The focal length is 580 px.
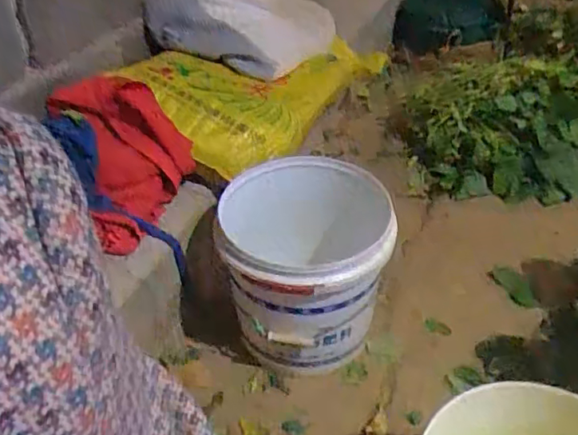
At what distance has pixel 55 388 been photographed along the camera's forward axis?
7.20 inches

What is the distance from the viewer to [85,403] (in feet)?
0.63

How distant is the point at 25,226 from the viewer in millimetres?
186

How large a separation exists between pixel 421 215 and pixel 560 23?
1.04m

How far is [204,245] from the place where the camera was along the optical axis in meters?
0.92

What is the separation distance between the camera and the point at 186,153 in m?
0.92

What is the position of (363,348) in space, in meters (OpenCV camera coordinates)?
(0.119, 0.208, 0.930)

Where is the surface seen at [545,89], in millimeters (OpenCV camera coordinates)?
(561, -278, 1273)

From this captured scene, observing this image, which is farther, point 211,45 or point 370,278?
point 211,45

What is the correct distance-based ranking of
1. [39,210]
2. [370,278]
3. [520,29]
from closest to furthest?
[39,210] → [370,278] → [520,29]

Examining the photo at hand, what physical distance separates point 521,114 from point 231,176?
2.433 feet

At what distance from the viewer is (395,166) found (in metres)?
1.33

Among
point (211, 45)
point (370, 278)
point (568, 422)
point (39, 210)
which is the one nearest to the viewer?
point (39, 210)

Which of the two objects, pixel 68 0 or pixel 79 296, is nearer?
pixel 79 296

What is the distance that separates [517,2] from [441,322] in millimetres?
1239

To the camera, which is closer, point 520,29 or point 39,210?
point 39,210

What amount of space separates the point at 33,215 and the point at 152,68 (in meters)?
0.85

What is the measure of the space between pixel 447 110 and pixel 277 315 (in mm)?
709

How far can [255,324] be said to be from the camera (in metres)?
0.85

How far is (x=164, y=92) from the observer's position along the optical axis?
0.95 meters

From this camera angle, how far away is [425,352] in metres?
0.92

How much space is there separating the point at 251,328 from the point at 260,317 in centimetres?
4.4

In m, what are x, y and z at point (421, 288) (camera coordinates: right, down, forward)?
(0.234, 0.125, 1.032)
